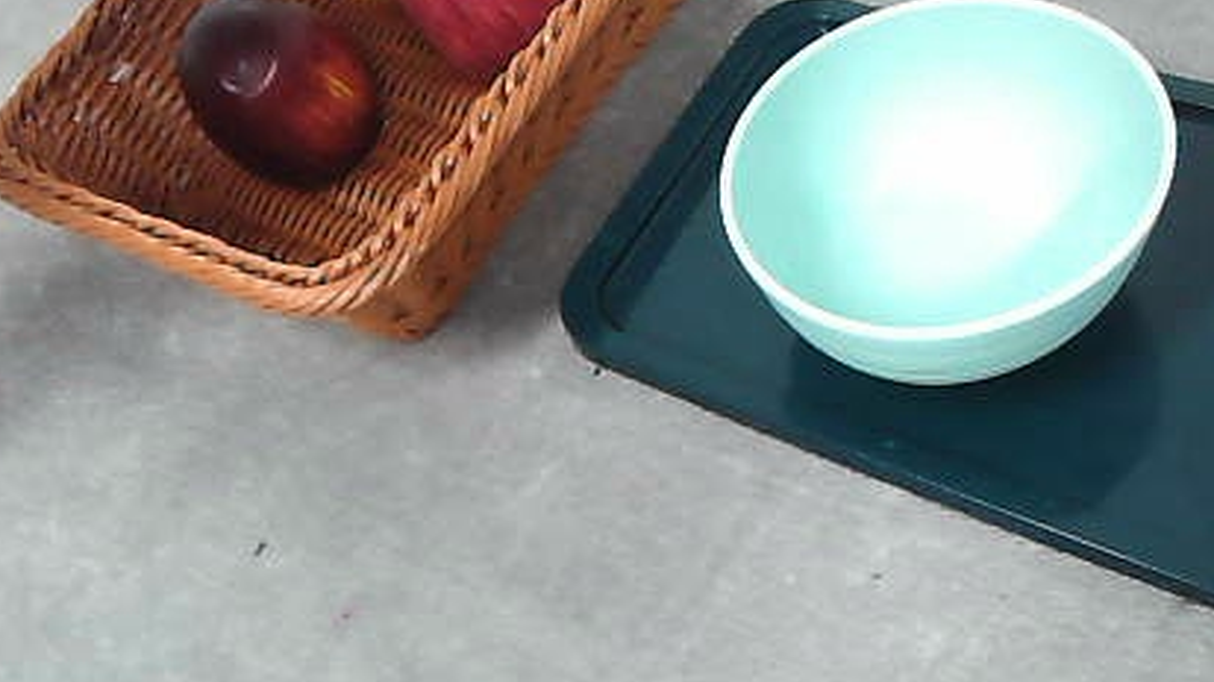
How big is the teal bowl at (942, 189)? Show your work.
Real size ≈ 12.0 cm
Edges: (798, 331), (1102, 27)
Size in the image = sqrt((1102 - 798)^2 + (331 - 27)^2) = 430 px
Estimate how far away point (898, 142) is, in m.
0.410
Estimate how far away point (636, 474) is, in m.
0.406
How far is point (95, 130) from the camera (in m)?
0.486
